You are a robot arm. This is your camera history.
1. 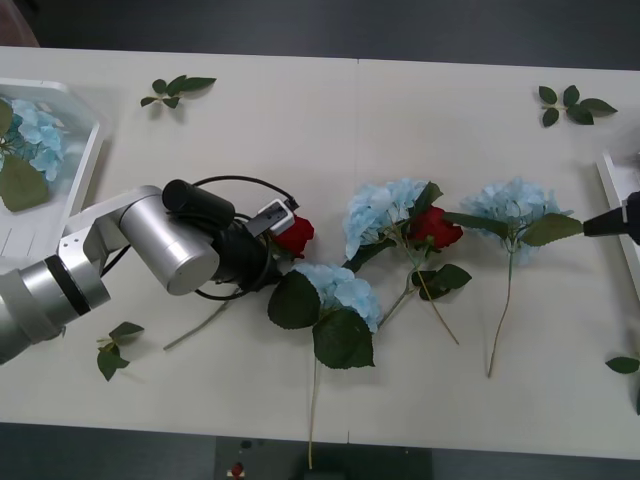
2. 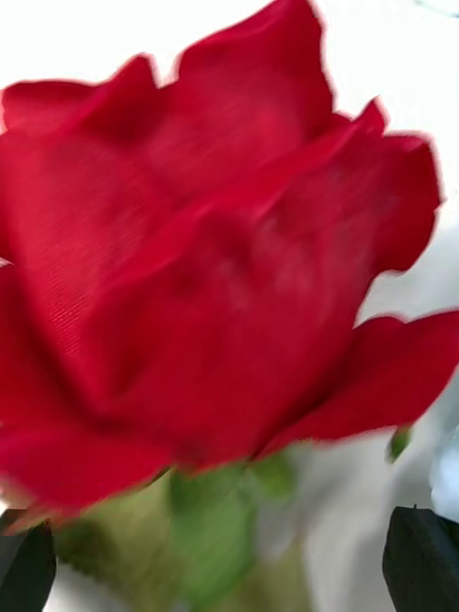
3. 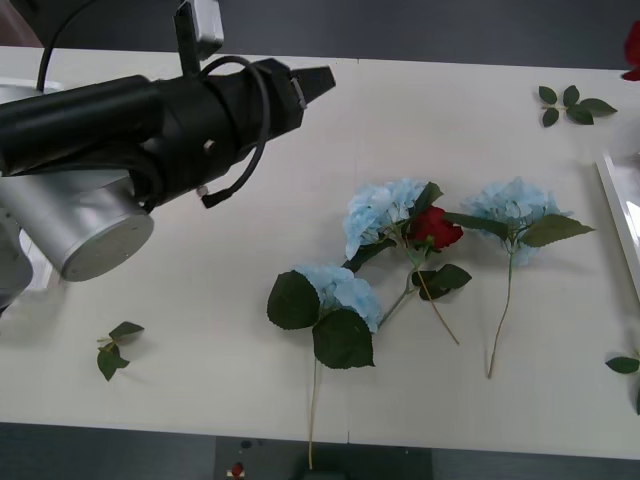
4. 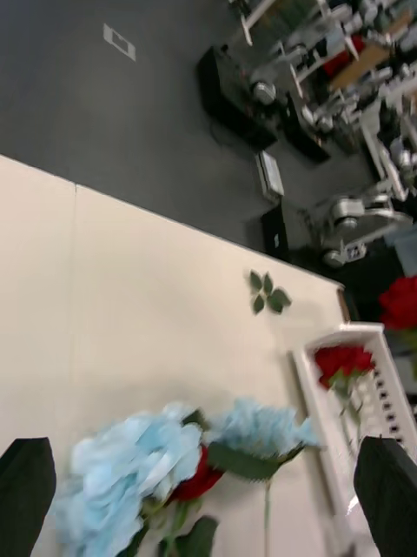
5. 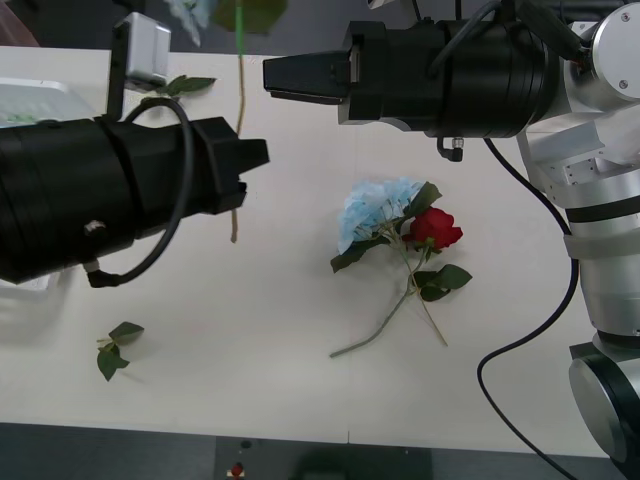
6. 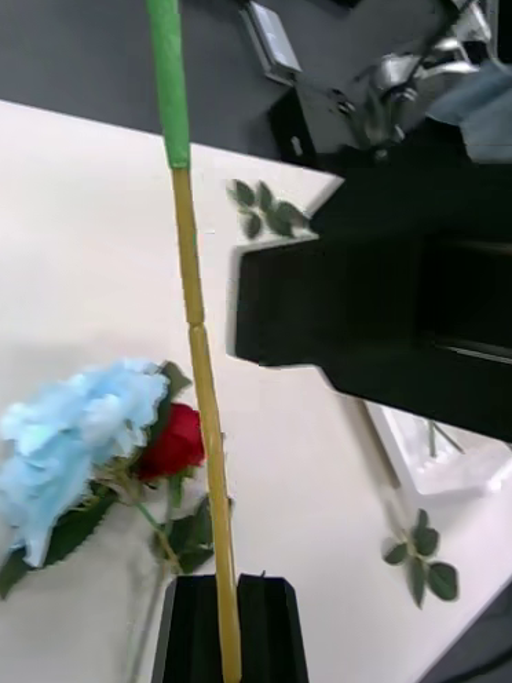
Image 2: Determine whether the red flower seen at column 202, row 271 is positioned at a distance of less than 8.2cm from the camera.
Yes.
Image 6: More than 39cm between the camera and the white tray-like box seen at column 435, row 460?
Yes.
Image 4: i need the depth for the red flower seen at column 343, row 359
73.3cm.
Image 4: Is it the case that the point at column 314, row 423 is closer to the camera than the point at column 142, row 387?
No.
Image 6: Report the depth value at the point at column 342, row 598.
The depth is 61.4cm.
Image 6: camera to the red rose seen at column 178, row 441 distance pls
I'd estimate 46.8cm.
